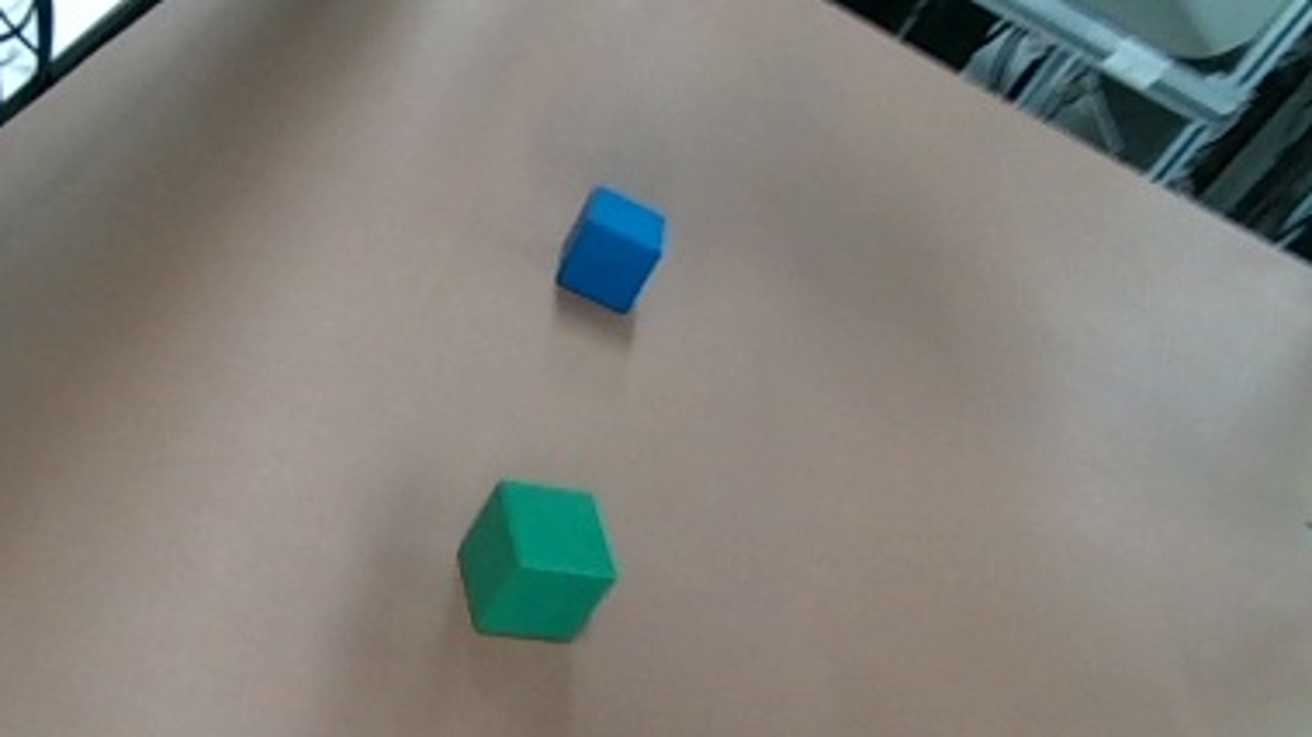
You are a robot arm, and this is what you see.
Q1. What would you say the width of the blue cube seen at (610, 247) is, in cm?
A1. 5.2 centimetres

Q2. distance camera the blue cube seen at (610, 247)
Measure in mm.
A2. 809 millimetres

